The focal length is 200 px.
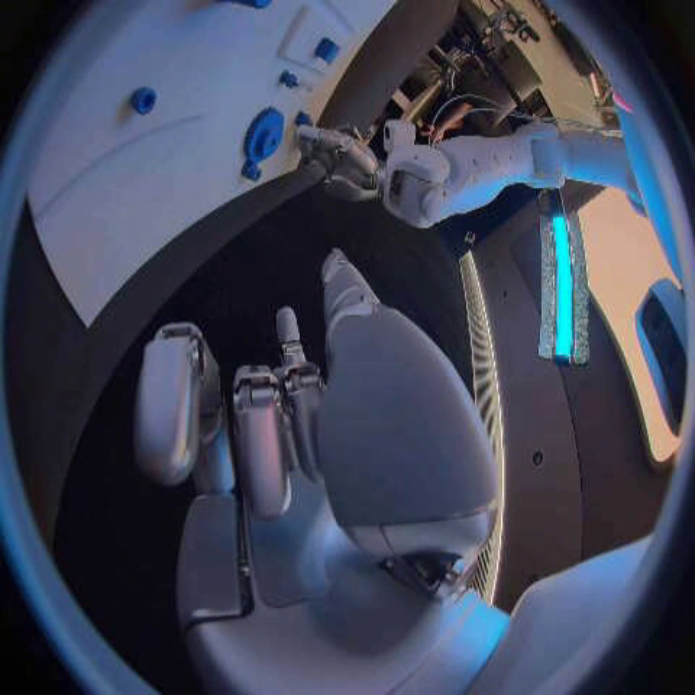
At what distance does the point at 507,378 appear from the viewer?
3.897 ft

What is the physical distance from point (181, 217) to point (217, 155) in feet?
0.219

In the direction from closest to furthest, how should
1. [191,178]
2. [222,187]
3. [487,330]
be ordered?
[191,178] → [222,187] → [487,330]

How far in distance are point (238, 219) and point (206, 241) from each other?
7.8 centimetres

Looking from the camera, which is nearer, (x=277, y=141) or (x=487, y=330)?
(x=277, y=141)

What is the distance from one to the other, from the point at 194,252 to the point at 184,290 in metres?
0.060

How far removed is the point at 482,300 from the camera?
1.670 m

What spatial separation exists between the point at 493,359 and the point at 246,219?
5.859 feet

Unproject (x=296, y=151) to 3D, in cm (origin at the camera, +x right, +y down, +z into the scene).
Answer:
(-8.3, -28.4, 27.8)

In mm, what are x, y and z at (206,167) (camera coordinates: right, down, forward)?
(-140, -150, 139)

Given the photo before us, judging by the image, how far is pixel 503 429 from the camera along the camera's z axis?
1069 mm

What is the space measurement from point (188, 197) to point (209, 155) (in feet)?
0.137

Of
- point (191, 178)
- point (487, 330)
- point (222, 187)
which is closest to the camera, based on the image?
point (191, 178)

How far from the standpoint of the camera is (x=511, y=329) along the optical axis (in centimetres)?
130.5

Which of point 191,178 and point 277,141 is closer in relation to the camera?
point 191,178

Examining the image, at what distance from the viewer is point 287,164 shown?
28.7 centimetres

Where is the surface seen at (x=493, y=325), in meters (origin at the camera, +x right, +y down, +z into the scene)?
(1.386, -0.168, 1.472)

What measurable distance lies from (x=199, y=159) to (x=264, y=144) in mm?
83

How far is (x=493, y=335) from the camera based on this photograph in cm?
143.6

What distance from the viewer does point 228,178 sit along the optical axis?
18.3 cm

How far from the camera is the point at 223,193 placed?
7.68 inches

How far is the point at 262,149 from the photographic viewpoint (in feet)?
0.585
